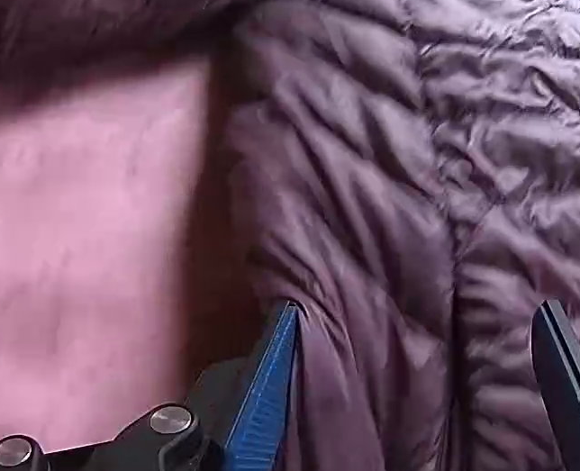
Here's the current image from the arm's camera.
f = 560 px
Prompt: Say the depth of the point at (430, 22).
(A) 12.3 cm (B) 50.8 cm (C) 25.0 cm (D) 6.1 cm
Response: C

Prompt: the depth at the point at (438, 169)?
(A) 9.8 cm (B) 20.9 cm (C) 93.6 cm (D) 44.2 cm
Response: B

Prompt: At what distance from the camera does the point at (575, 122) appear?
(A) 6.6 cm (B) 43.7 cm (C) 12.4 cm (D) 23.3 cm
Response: D

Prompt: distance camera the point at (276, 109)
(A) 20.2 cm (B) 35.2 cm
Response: A

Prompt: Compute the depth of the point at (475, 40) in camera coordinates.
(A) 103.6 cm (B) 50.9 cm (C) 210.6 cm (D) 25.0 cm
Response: D

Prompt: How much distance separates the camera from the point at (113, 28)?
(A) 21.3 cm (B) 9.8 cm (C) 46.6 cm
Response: A

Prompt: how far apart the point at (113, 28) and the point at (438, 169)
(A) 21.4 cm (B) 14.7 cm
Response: B

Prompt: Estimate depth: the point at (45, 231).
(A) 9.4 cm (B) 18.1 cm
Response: B

